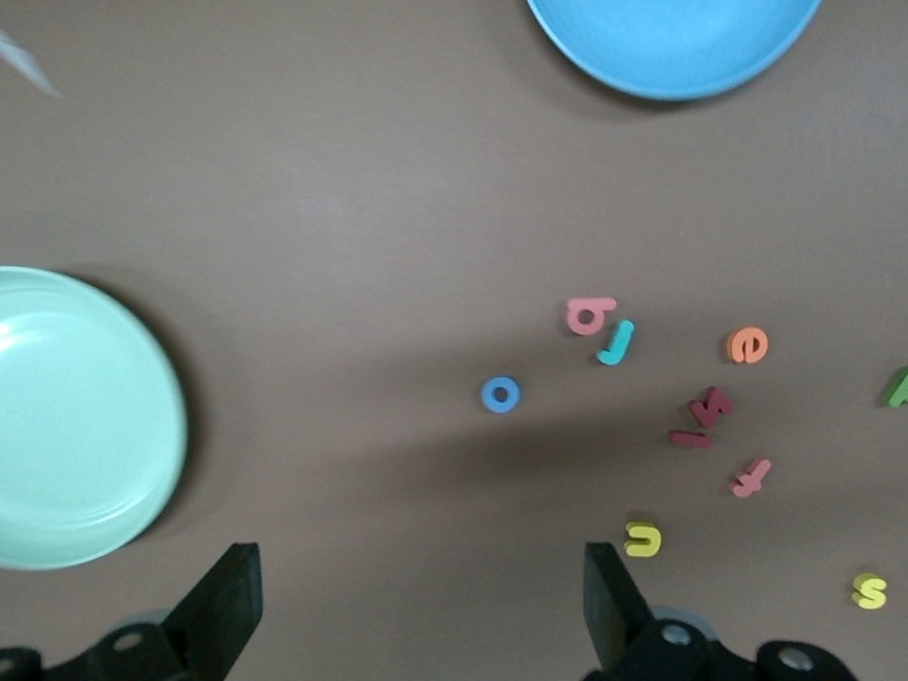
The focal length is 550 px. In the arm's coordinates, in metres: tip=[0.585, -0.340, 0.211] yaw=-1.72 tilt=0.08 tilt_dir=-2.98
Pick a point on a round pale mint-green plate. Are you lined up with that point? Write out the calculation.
Round pale mint-green plate: pixel (92, 410)
Spot straight below the gripper: (435, 384)
Gap right in the image ~ -0.230 m
Gap up in the image ~ -0.009 m
Image right, in the arm's axes = (cos(yaw), sin(yaw)) = (cos(-1.72), sin(-1.72)) = (-0.149, -0.989)
Image up, in the arm's axes = (-sin(yaw), cos(yaw)) = (0.989, -0.149)
Move = gap right * image right + gap up * image up = -0.230 * (-0.149, -0.989) + (-0.009) * (0.989, -0.149) = (0.025, 0.229) m
Goal = tip + move = (0.585, -0.340) + (0.025, 0.229) = (0.610, -0.111) m
Length of the move = sqrt(0.025**2 + 0.229**2) = 0.230 m
Lined up (within 0.02 m)? 0.230 >= 0.02, so no
